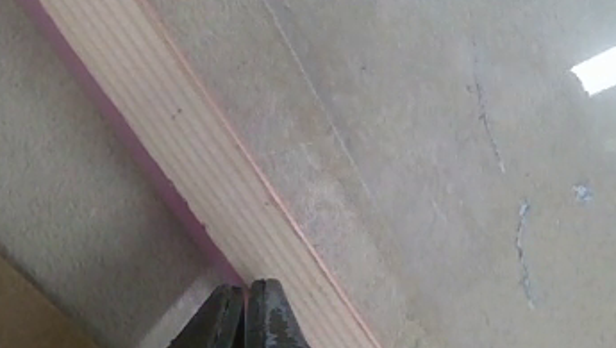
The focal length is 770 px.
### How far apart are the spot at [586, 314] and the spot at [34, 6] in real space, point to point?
approx. 17cm

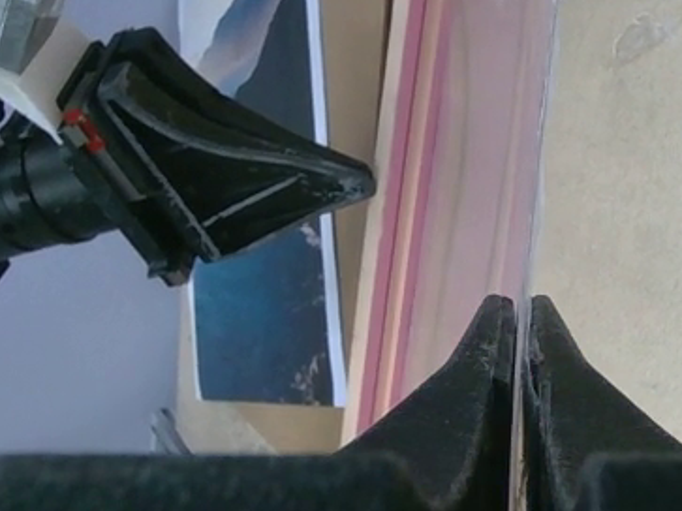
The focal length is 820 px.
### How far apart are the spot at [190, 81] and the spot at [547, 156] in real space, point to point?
approx. 17cm

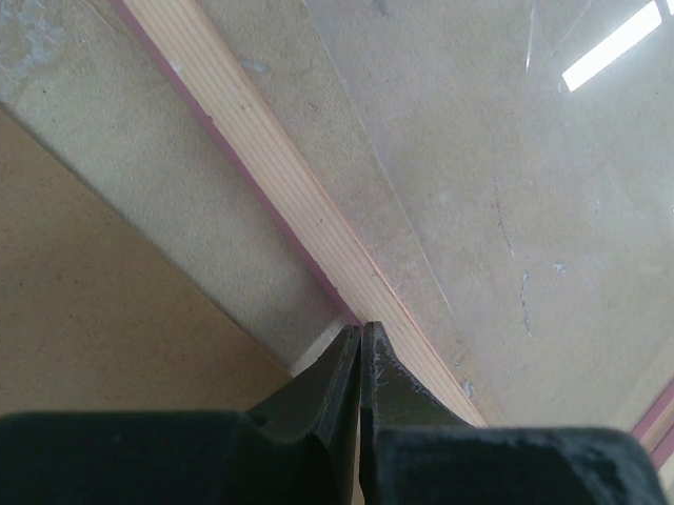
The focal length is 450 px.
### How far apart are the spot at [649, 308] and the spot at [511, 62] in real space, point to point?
approx. 15cm

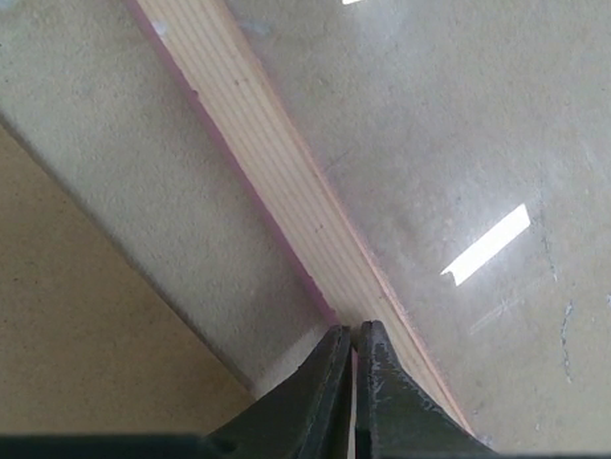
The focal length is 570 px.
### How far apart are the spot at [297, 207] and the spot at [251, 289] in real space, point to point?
approx. 3cm

